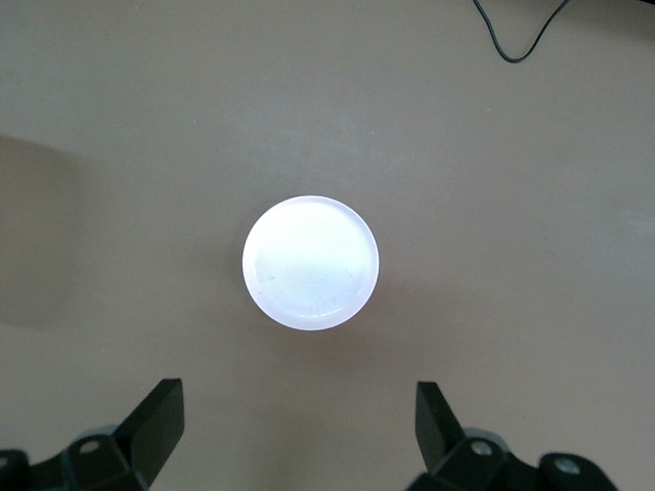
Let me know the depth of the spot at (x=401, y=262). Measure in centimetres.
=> 56 cm
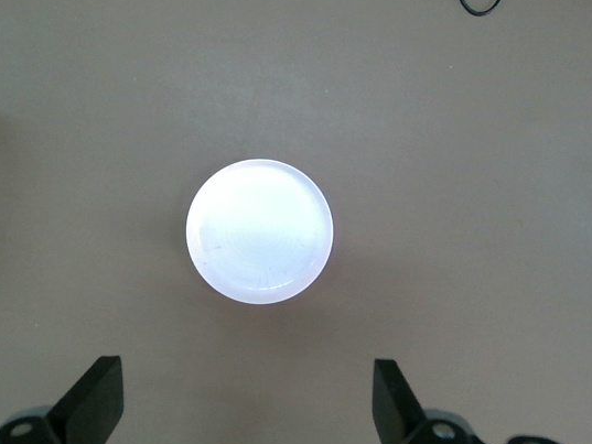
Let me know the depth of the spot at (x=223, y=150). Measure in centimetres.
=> 54 cm
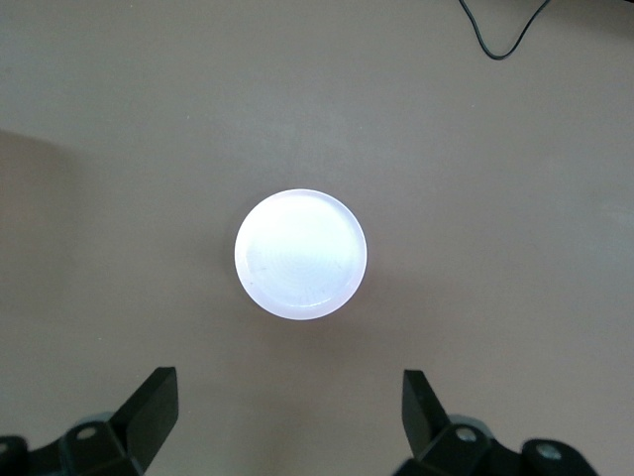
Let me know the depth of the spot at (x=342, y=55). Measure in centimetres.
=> 52 cm
